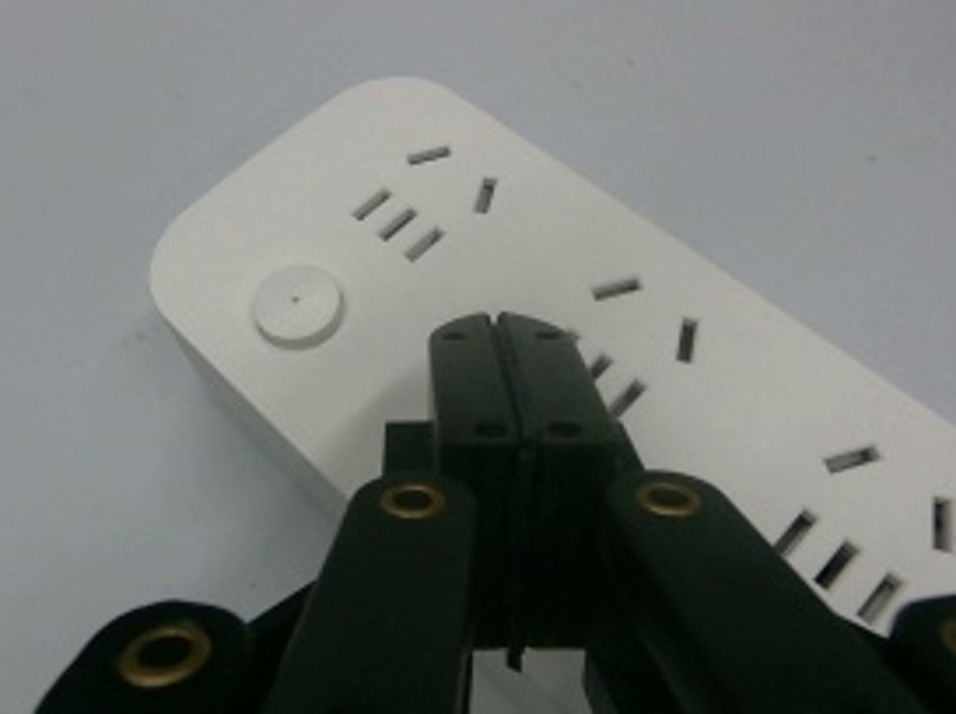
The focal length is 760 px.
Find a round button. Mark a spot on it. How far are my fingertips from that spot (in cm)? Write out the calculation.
Where the fingertips would meet: pixel (509, 433), depth ≈ 11.2 cm
Round button: pixel (299, 295), depth ≈ 12.2 cm
Ahead = object depth - fingertip depth = 12.2 - 11.2 = 1.0 cm
Right of the fingertips ≈ -3.3 cm
Down from the fingertips ≈ -2.2 cm
Total distance = √(ahead² + right² + down²) = √(1.0² + (-3.3)² + (-2.2)²) = 4.1 cm
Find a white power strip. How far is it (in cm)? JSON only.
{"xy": [400, 218], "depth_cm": 13.0}
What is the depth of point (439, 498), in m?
0.075
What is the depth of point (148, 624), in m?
0.063
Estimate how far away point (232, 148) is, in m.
0.180
